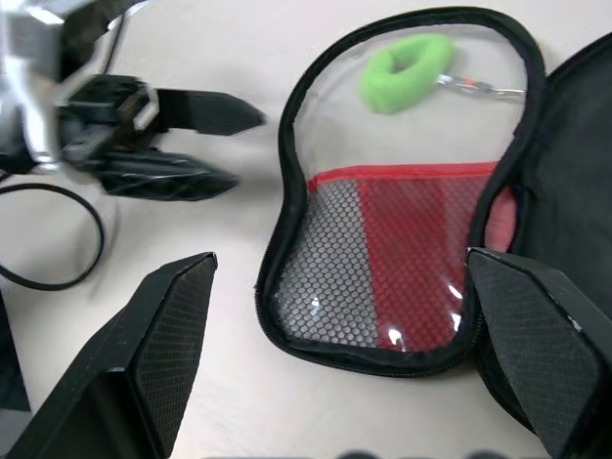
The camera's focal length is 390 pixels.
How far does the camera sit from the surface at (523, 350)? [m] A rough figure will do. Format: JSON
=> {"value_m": 0.08}
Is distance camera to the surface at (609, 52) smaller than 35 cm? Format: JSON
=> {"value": true}
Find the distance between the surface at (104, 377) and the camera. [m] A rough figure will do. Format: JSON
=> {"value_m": 0.06}
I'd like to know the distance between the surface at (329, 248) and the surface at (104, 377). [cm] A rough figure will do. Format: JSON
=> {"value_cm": 17}
